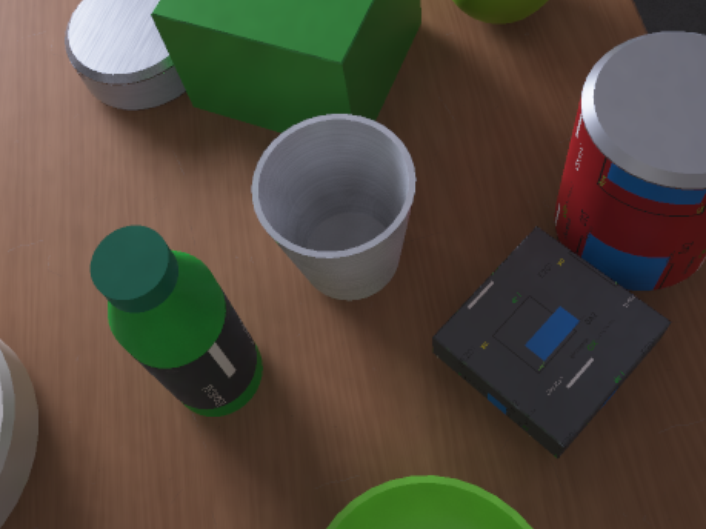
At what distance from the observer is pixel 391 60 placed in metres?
0.468

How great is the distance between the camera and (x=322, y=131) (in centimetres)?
39.6

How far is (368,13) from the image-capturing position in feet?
1.327

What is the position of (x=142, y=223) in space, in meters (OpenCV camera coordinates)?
(-0.118, -0.023, 0.467)

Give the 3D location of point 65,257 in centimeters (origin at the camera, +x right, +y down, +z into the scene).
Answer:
(-16.0, -0.4, 46.3)

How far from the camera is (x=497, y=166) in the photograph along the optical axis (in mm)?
459

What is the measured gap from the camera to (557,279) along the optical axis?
404mm

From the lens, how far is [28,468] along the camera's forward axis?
0.410 metres

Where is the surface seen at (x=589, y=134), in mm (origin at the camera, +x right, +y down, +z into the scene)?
(93, -52, 340)

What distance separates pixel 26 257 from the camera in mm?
466

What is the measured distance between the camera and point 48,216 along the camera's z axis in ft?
1.559

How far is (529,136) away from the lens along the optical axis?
0.465 m
